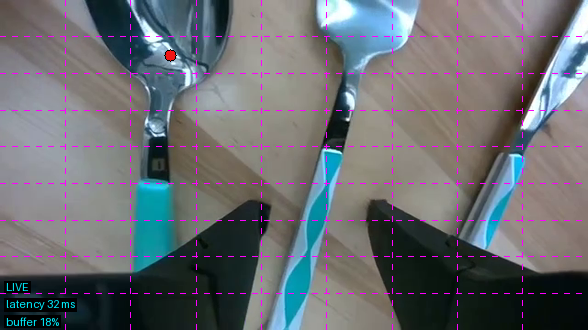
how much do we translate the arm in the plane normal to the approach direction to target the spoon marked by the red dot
left 4.3 centimetres, up 5.5 centimetres

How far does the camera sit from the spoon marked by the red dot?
8.0 centimetres

